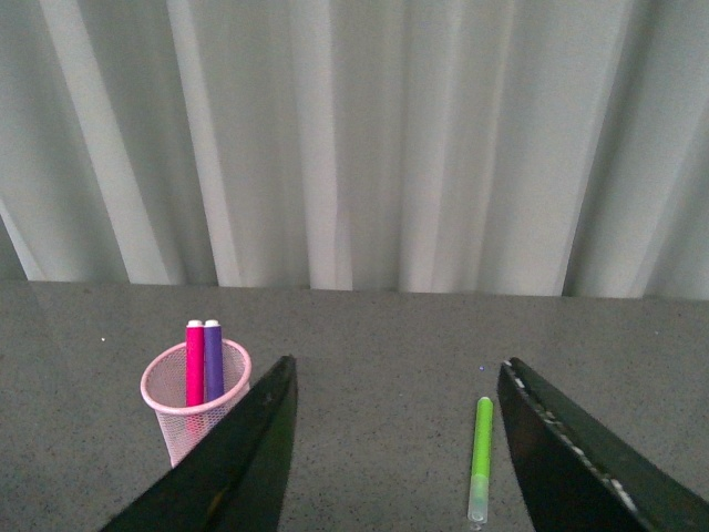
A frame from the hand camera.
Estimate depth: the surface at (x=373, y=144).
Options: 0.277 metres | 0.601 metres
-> 0.601 metres
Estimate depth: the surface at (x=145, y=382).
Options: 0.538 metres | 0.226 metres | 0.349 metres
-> 0.349 metres
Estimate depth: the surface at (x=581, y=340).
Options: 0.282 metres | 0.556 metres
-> 0.556 metres
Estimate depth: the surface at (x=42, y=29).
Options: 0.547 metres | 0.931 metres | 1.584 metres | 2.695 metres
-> 0.547 metres
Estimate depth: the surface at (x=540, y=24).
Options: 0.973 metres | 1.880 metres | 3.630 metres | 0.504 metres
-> 0.504 metres
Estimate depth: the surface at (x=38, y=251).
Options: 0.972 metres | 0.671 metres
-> 0.671 metres
